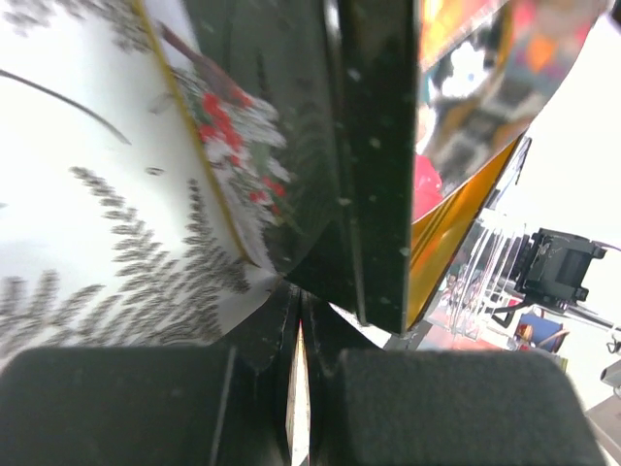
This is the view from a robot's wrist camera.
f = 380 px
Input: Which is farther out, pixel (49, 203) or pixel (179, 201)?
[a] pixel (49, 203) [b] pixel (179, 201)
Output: [b] pixel (179, 201)
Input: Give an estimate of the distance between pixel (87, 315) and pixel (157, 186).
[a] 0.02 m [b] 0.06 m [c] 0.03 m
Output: [c] 0.03 m
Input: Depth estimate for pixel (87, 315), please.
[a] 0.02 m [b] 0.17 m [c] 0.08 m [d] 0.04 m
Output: [c] 0.08 m
